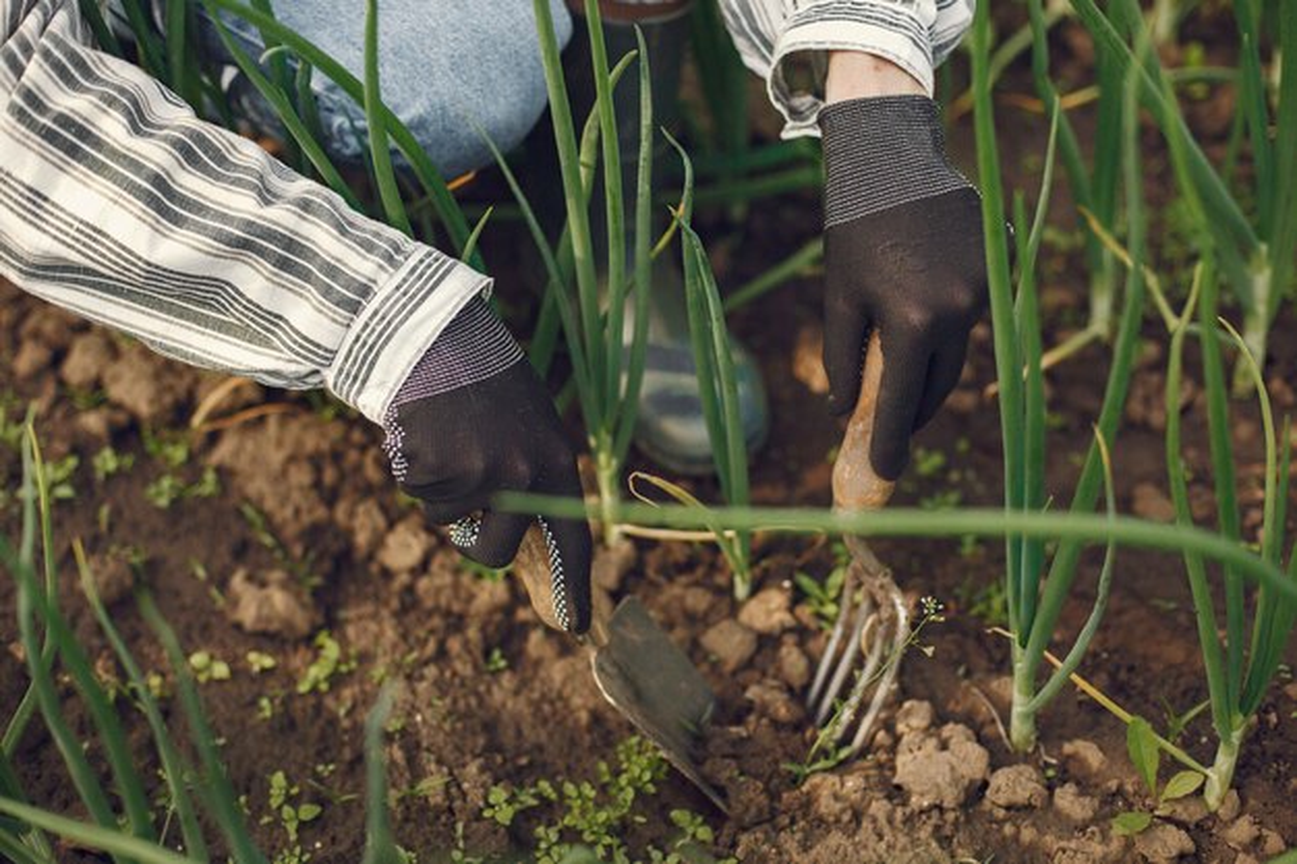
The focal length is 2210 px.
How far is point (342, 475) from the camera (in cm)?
137.1
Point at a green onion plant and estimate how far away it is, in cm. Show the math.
Location: (1271, 610)
Opposite edges: (1208, 257), (1221, 800)
Size in pixels = √((1221 − 1208)² + (800 − 257)²) = 543 px
Real size ≈ 26.4 cm
Distance = focal length × real size / size in pixels = 2210 × 26.4 / 543 = 107.4 cm
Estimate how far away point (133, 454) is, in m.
1.38
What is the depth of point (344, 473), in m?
1.37
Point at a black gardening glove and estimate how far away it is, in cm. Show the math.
Location: (896, 266)
Opposite edges: (891, 96), (900, 473)
Size in pixels = √((900 − 891)² + (473 − 96)²) = 377 px
Real size ≈ 19.5 cm
Distance = focal length × real size / size in pixels = 2210 × 19.5 / 377 = 114.3 cm
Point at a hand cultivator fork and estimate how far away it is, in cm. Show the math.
Location: (877, 593)
Opposite edges: (852, 755), (877, 332)
Size in pixels = √((877 − 852)² + (755 − 332)²) = 424 px
Real size ≈ 23.2 cm
Distance = focal length × real size / size in pixels = 2210 × 23.2 / 424 = 120.9 cm
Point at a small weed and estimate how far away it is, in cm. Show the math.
Location: (831, 730)
Opposite edges: (798, 782), (939, 603)
Size in pixels = √((939 − 798)² + (782 − 603)²) = 228 px
Real size ≈ 12.6 cm
Distance = focal length × real size / size in pixels = 2210 × 12.6 / 228 = 122.1 cm
